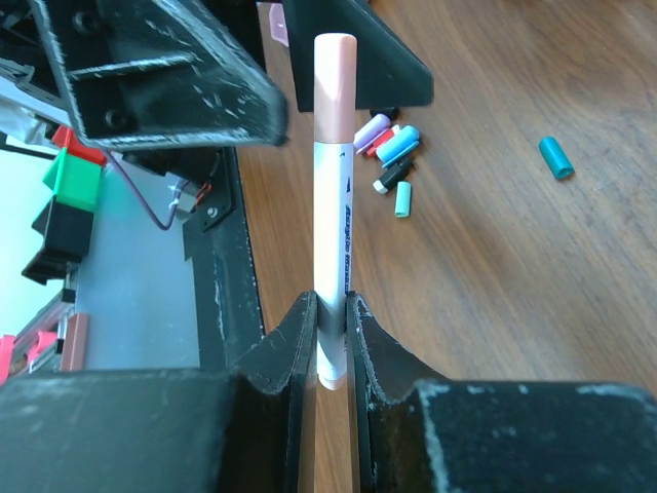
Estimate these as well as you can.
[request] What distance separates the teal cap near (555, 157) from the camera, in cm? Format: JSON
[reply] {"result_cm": 28.4}
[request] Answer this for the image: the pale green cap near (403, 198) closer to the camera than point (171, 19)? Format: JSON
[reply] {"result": false}
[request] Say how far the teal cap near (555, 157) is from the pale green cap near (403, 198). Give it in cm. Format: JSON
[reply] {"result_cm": 12.4}
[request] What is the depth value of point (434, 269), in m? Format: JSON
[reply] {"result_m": 0.332}
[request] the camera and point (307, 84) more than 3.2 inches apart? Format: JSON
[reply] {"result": true}
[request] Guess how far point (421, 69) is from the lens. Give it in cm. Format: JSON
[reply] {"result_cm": 15.2}
